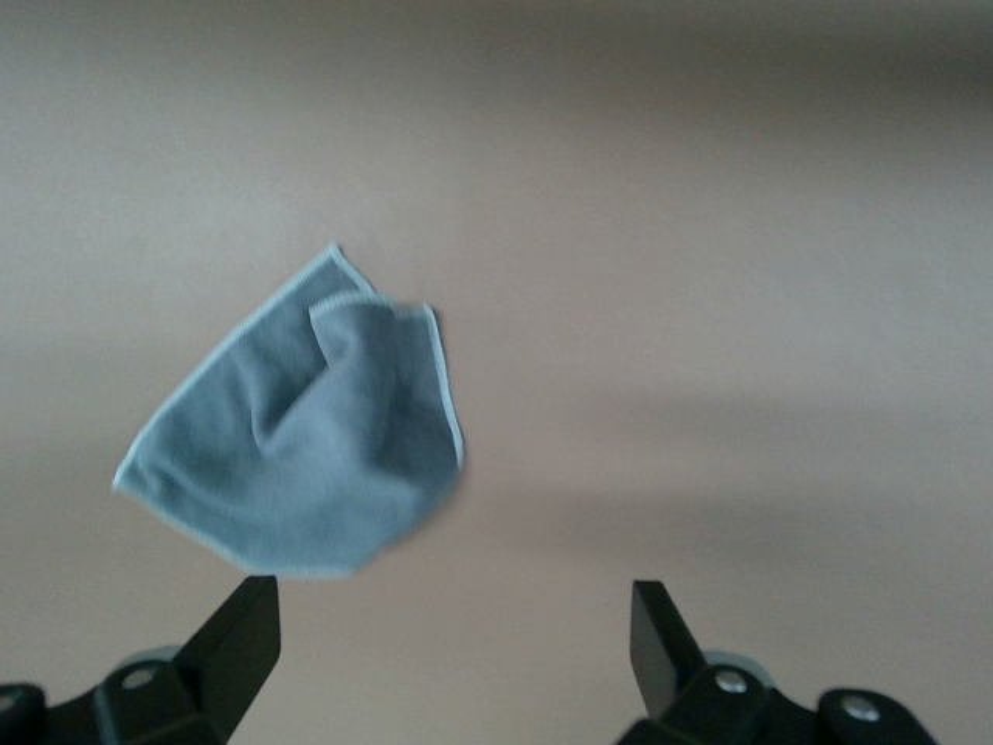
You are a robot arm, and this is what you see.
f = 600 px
**The towel at (307,443) — left of the gripper or not?
A. No
B. Yes**
B

**Give the along-axis distance from the fingertip plane to the towel at (307,443).
A. 32.8 cm
B. 71.1 cm
C. 22.3 cm
D. 48.3 cm**
C

